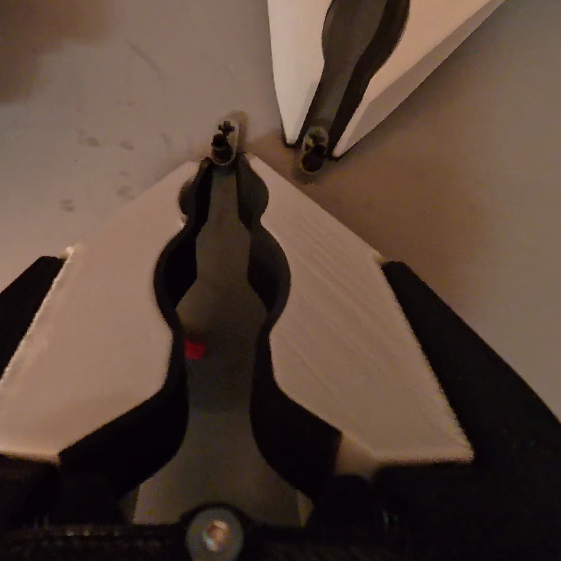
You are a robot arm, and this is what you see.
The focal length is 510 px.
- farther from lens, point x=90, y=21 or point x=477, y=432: Point x=90, y=21.
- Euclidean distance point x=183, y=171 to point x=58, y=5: 8.0 centimeters.
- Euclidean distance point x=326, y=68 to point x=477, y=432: 12.6 centimeters.
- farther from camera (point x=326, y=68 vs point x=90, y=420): Point x=326, y=68.
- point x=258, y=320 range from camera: 14.9 centimeters.
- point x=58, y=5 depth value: 14.5 centimeters.
